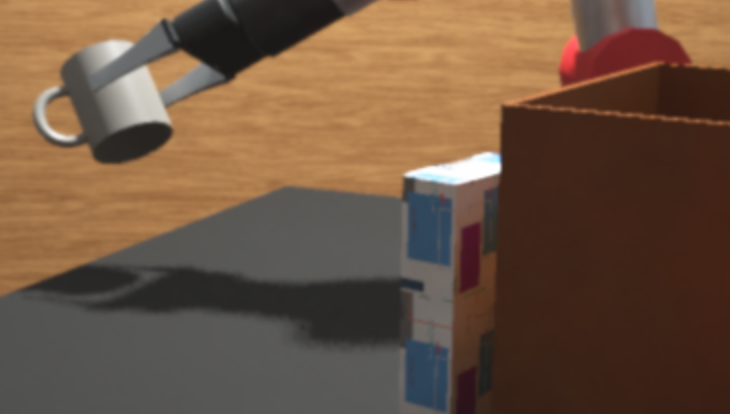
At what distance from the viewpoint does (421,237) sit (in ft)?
2.18

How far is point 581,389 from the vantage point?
59.9 centimetres

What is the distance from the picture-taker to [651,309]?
0.57m

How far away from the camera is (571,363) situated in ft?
1.97

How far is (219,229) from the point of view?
1.25m
